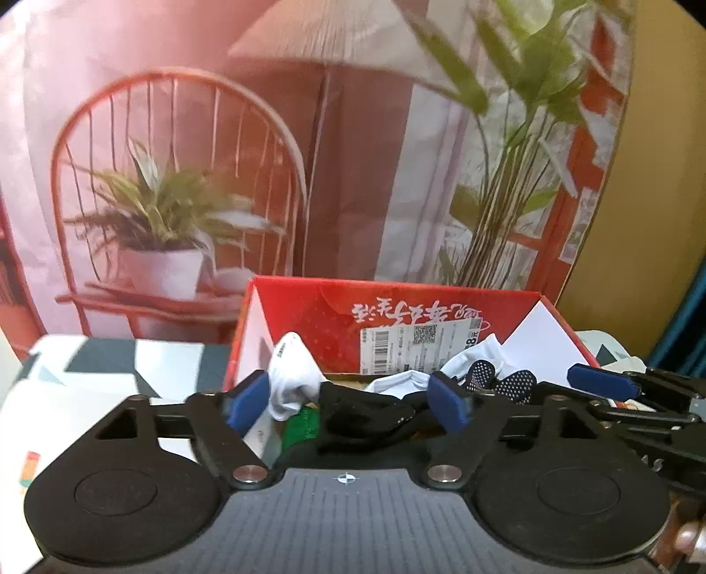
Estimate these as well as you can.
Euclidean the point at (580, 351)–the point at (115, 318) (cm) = 64.7
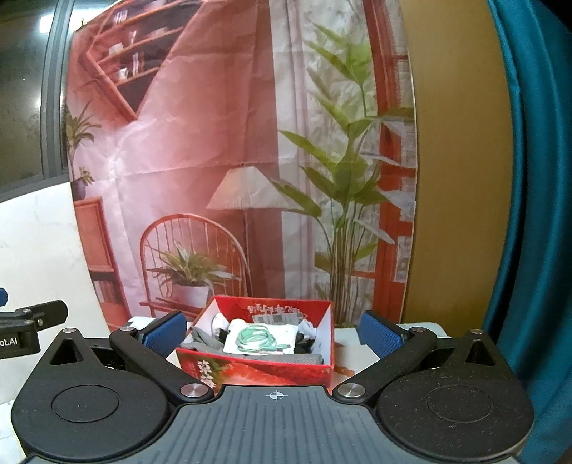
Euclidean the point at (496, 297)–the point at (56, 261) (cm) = 170.5
